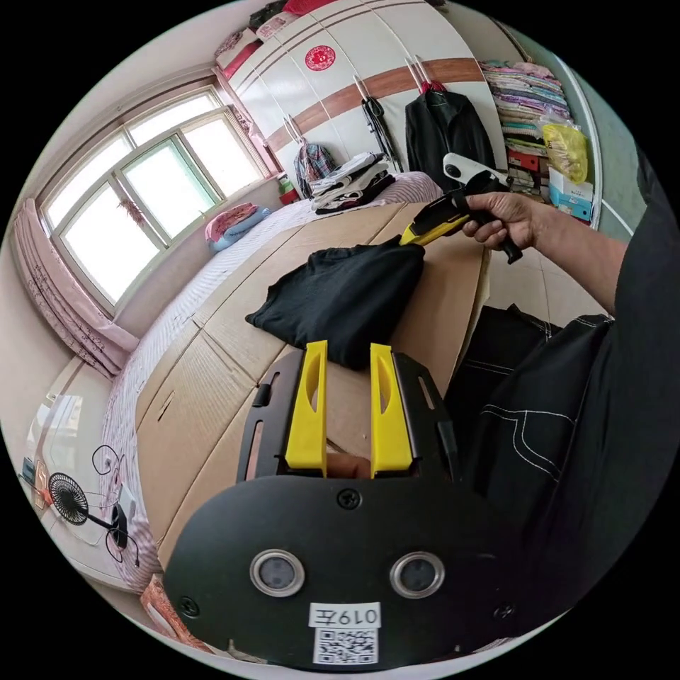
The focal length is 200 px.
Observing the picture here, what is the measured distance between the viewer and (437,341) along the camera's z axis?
27.8 cm

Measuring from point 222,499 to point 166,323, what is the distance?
2.144 m

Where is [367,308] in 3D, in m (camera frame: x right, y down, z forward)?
(0.038, -0.055, 0.306)

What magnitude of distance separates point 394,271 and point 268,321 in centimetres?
29.5

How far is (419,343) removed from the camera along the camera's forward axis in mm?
290

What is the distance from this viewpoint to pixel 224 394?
16.02 inches

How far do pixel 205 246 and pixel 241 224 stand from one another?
0.743 m

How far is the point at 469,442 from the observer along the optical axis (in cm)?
22.7

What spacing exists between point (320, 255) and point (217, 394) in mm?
447

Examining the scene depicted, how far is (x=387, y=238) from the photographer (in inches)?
20.48

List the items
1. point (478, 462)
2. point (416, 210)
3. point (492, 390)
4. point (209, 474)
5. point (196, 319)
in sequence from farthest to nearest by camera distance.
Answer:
point (196, 319)
point (416, 210)
point (209, 474)
point (492, 390)
point (478, 462)

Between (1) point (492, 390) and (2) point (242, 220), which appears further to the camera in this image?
(2) point (242, 220)

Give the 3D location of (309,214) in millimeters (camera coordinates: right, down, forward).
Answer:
(-248, -942, 1260)

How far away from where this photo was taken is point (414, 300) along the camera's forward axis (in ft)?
1.119

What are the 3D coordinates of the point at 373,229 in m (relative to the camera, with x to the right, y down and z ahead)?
(0.100, -0.380, 0.592)

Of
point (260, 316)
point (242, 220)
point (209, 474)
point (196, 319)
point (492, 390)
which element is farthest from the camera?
point (242, 220)

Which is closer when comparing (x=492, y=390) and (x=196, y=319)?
(x=492, y=390)

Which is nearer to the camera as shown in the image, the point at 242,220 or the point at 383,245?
the point at 383,245

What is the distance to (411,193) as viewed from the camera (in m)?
0.912

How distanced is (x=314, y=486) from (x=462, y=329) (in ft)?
0.975

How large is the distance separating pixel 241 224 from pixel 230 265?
3.748 ft

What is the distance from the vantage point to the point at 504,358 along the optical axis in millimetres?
254

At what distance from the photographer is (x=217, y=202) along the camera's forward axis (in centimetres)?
230.7
